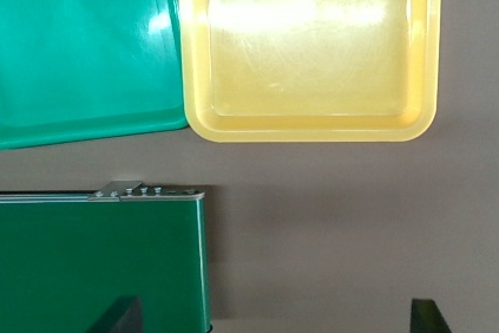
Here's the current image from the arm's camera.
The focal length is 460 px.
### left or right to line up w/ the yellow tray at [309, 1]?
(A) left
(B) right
B

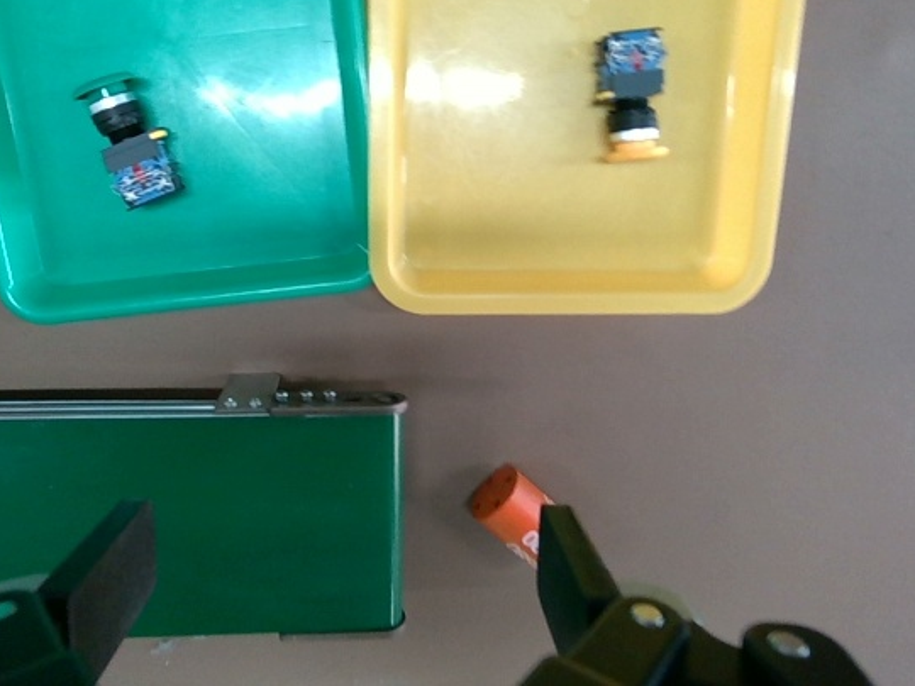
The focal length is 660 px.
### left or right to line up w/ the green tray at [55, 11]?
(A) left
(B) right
A

